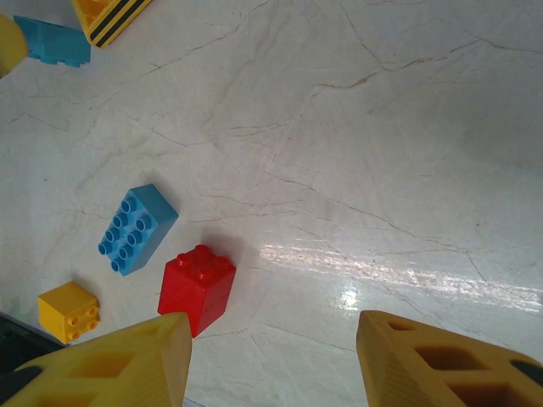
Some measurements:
Operator: Would tapping the blue lego at (144, 218) from the left move it closer to the middle of the image?
[1] yes
[2] no
Robot: [1]
Operator: When adding a border on one side to centre the blue lego at (144, 218), which side is left without a border, right or left?
[1] right
[2] left
Robot: [1]
